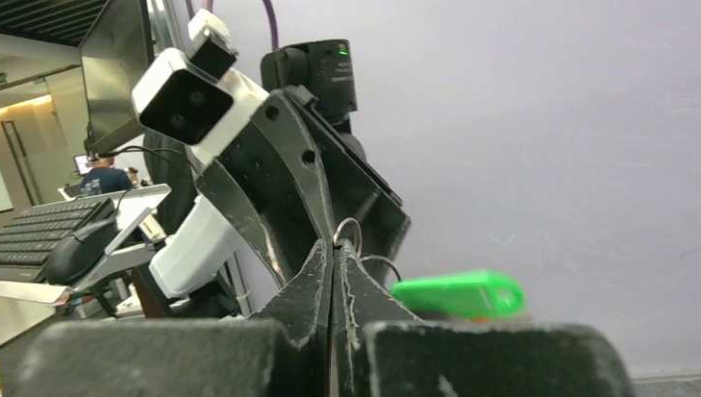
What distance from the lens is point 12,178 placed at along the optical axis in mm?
4125

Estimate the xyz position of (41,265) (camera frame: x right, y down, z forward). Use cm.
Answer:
(-38.3, 8.3, 50.0)

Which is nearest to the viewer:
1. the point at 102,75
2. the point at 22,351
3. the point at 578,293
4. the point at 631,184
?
the point at 631,184

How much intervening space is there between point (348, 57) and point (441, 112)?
35.3cm

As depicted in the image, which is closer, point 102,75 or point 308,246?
point 308,246

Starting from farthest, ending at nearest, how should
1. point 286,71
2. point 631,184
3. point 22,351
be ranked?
point 22,351 > point 631,184 > point 286,71

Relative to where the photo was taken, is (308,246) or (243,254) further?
(243,254)

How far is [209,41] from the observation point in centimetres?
21.7

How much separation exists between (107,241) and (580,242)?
65.3 centimetres

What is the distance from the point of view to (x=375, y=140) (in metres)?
0.65

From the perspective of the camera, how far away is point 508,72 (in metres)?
0.60

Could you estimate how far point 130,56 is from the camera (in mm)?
603

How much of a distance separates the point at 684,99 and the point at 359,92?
44.5cm

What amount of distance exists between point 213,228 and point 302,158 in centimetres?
22.7

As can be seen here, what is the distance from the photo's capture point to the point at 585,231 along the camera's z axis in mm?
628

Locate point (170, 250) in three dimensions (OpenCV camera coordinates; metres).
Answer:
(-0.196, 0.057, 0.446)

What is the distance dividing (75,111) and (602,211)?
187.16 inches

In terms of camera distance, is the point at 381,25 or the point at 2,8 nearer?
the point at 381,25

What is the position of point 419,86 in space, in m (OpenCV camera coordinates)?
(0.102, -0.167, 0.621)

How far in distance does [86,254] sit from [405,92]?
47.3cm

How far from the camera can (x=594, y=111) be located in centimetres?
59.2

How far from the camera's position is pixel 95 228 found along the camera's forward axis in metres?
0.49

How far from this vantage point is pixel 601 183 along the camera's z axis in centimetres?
61.1
